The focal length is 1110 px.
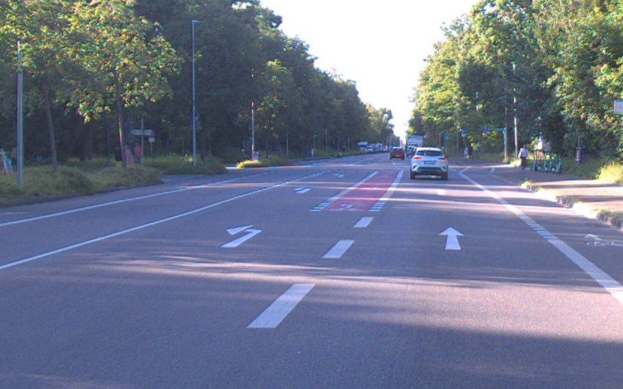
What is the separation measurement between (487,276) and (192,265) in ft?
12.7

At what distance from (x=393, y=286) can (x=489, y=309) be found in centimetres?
190

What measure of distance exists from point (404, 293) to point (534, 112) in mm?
56312

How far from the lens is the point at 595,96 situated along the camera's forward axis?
162ft

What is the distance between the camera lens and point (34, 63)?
34.0m

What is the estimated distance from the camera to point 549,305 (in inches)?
429

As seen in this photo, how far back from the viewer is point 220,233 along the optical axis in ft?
64.8

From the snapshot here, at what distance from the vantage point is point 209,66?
6880 centimetres

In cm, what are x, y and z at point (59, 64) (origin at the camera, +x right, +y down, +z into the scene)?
(-841, -421, 3847)

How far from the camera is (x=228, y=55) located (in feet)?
217

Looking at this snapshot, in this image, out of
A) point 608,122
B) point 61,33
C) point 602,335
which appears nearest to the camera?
point 602,335

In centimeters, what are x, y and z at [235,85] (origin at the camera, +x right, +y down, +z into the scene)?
(-460, -633, 6808)

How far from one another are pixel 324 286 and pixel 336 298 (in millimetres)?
952

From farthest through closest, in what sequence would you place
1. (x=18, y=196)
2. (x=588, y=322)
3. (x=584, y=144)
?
1. (x=584, y=144)
2. (x=18, y=196)
3. (x=588, y=322)

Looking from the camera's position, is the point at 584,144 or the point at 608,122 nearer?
the point at 608,122

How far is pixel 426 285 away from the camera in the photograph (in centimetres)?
1237

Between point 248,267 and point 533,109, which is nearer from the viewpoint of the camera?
point 248,267

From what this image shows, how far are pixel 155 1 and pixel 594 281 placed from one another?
199 feet

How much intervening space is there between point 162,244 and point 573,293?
7939 mm

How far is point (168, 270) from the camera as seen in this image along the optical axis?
1411cm

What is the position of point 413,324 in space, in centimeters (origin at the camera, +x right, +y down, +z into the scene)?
(88, 108, 966)

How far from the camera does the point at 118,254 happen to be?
1593cm

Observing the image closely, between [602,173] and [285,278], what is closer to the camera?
[285,278]
